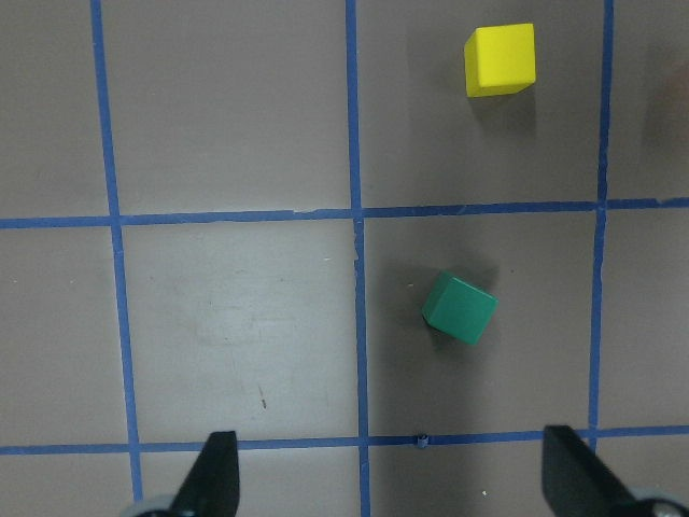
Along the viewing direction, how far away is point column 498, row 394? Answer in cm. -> Approximately 51.6 cm
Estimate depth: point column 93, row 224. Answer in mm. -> Approximately 492 mm
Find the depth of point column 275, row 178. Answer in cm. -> Approximately 48.7 cm
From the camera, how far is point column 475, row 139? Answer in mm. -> Approximately 483 mm
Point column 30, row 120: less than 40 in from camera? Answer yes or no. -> Yes
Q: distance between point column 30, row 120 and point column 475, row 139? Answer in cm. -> Approximately 42.9 cm
